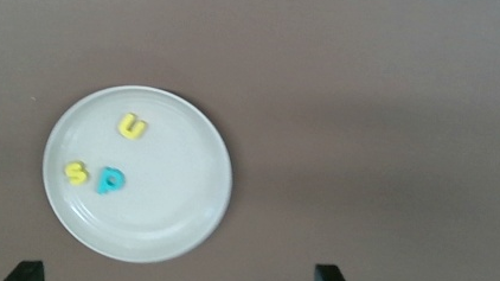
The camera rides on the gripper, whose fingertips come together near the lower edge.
- What's the distance between the gripper's fingertips and the beige plate at <175, 208>?
A) 35.5 cm
B) 54.1 cm
- A
